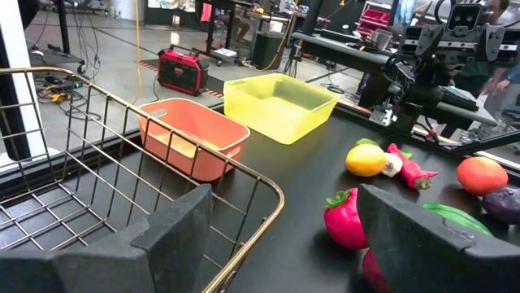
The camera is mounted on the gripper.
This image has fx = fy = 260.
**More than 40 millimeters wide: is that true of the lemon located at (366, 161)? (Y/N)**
Y

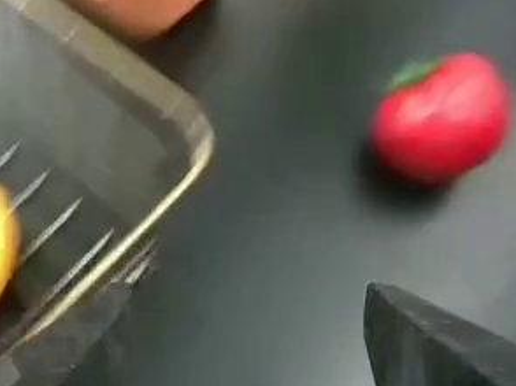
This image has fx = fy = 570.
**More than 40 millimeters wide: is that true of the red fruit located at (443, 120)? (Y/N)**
Y

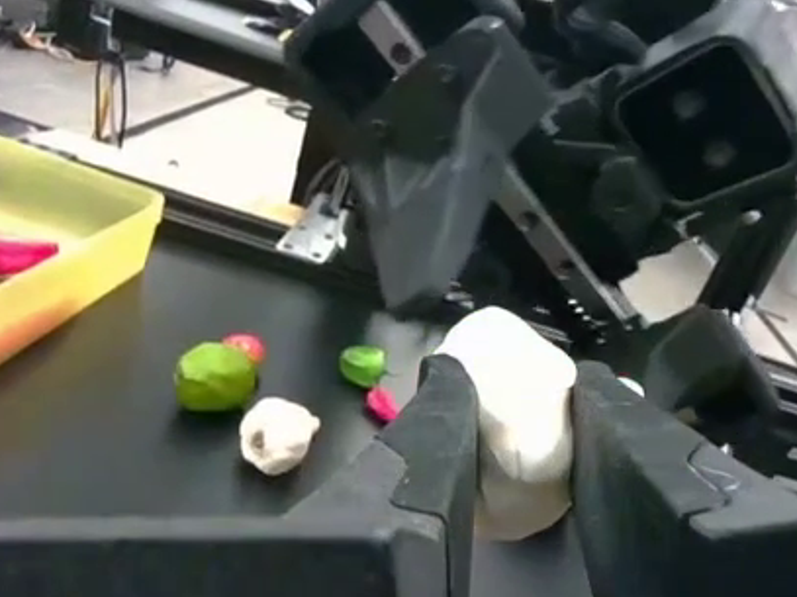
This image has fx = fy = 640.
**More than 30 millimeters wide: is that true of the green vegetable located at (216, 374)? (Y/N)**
Y

